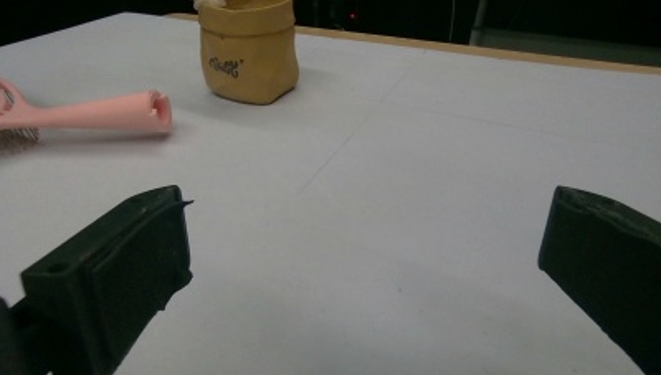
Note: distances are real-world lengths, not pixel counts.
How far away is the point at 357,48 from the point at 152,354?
369 mm

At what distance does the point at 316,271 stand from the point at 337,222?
0.113 feet

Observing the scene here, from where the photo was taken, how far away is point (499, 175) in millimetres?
223

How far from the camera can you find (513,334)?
143 millimetres

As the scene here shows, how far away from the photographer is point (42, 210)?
209mm

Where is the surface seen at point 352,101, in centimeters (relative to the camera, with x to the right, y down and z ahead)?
(1.9, -7.4, 30.8)

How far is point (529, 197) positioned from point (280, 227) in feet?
0.473

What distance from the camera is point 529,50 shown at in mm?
1475

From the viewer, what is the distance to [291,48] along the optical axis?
30.5 cm

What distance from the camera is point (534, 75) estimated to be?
34.5cm

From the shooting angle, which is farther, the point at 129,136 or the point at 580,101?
the point at 580,101

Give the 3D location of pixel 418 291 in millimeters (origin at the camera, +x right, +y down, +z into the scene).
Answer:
(39, 47, 160)

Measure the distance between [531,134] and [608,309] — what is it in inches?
8.54

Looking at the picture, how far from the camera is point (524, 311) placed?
0.494 feet

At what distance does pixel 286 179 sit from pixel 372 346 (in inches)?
4.60

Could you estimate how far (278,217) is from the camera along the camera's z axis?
0.654ft

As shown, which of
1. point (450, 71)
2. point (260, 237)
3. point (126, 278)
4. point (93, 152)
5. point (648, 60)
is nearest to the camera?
point (126, 278)

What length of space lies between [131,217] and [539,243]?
183 millimetres

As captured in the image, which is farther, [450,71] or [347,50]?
[347,50]

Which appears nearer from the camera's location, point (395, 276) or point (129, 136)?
point (395, 276)

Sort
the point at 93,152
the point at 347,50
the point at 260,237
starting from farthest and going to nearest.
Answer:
the point at 347,50, the point at 93,152, the point at 260,237

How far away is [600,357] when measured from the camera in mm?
135

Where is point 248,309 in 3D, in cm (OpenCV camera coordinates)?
(-3.5, 5.3, 15.5)
